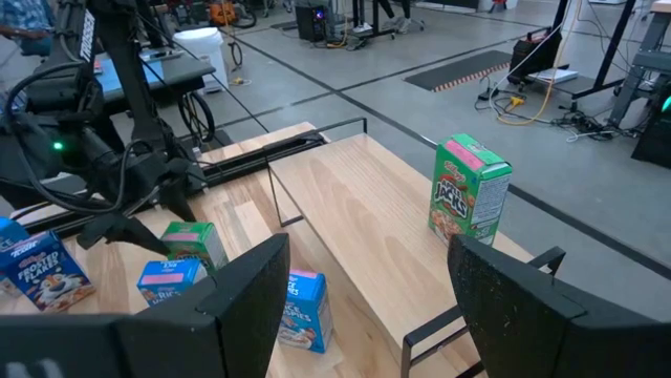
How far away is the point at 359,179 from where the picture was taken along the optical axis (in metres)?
0.539

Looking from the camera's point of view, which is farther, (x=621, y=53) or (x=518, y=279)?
(x=621, y=53)

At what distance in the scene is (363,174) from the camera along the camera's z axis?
0.549 metres

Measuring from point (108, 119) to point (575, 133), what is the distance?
2.839 m

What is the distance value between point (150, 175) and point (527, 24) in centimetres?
573.2

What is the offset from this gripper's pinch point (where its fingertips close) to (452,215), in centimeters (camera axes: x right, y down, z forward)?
(11.7, 0.9, 27.6)

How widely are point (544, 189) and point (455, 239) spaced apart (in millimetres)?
2247

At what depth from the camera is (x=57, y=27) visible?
47.7 cm

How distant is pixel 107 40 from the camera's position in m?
0.589

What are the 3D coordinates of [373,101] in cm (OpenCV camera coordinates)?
(31.8, -84.8, 322.0)

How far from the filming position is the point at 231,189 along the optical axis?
800 mm

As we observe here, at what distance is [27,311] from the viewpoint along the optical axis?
1.808 feet

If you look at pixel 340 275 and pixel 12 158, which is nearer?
pixel 12 158

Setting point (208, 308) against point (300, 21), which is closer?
point (208, 308)

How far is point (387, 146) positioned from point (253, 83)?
2.123m

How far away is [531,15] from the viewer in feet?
16.753

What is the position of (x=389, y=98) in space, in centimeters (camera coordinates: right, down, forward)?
(47.0, -88.3, 323.9)

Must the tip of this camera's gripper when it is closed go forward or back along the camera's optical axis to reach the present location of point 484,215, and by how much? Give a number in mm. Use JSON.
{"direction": "forward", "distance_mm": 246}

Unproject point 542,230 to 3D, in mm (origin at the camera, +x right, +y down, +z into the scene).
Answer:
(1050, 204, 1752)

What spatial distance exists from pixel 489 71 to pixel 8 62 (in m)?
5.160

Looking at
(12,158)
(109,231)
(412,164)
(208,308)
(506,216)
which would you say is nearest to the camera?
(208,308)

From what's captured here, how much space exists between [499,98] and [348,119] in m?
1.383

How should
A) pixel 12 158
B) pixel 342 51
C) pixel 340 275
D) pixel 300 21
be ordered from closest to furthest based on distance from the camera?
pixel 12 158 < pixel 340 275 < pixel 342 51 < pixel 300 21

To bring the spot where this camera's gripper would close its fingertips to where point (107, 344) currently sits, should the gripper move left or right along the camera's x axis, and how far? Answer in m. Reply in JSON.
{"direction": "left", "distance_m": 0.036}

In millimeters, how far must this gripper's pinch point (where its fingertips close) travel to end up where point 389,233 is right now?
334

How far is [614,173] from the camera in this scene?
2079 millimetres

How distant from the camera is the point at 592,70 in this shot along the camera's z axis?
3.156m
